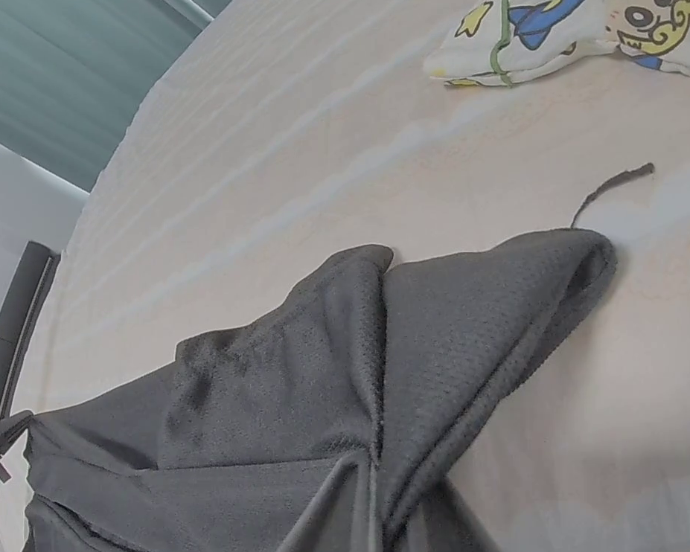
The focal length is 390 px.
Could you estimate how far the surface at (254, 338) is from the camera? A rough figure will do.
7 in.

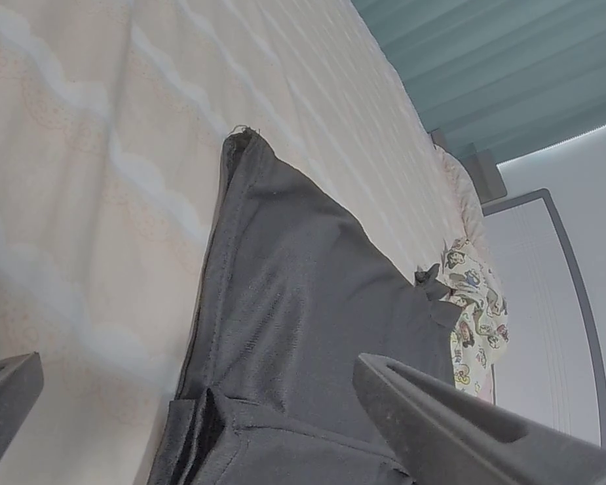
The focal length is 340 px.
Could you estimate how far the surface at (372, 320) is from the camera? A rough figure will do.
14 in.

